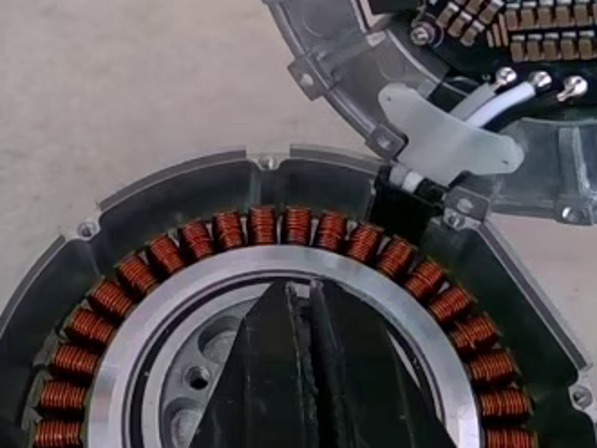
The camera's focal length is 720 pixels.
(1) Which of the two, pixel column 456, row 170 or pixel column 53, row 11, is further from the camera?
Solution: pixel column 53, row 11
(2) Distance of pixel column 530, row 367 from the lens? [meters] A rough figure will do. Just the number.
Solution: 0.12
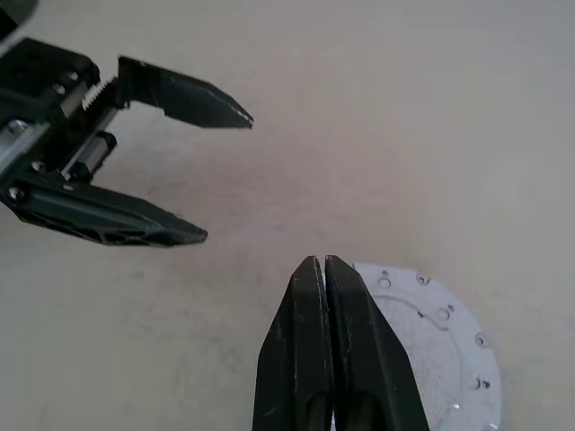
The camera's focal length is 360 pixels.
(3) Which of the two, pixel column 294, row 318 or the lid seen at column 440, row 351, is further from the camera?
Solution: lid seen at column 440, row 351
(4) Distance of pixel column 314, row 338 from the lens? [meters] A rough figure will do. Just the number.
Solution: 0.07
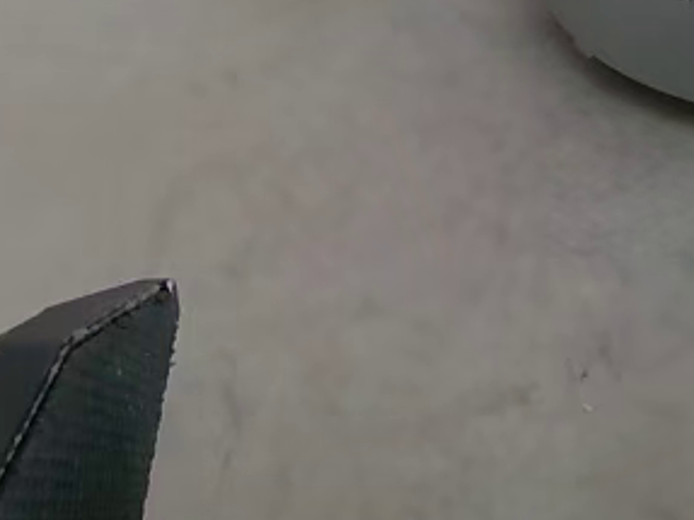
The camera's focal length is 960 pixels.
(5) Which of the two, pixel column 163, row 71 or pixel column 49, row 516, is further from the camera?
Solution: pixel column 163, row 71
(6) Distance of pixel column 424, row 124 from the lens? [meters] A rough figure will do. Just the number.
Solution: 0.16
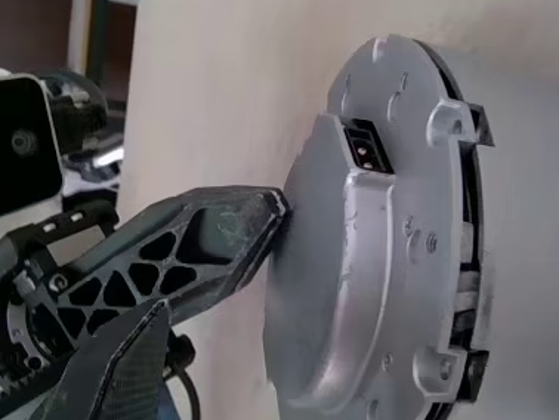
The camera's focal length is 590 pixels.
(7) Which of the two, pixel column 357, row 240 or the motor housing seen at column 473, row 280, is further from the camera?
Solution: pixel column 357, row 240
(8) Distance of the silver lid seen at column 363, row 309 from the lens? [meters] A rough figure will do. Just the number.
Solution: 0.09
